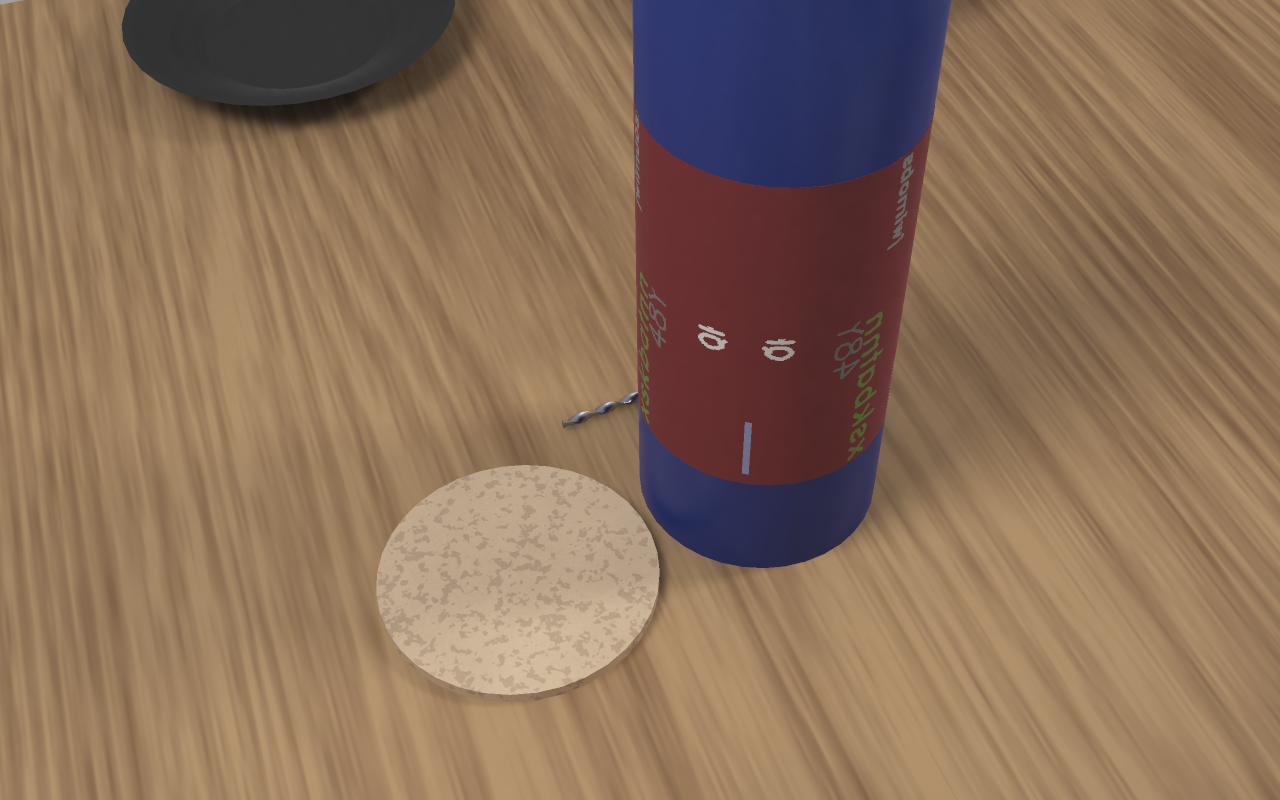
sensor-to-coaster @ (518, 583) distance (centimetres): 46.7
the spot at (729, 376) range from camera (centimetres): 41.6
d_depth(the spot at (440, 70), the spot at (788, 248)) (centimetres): 27.6
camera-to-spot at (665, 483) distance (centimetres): 46.8
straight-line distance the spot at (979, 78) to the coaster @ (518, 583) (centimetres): 31.7
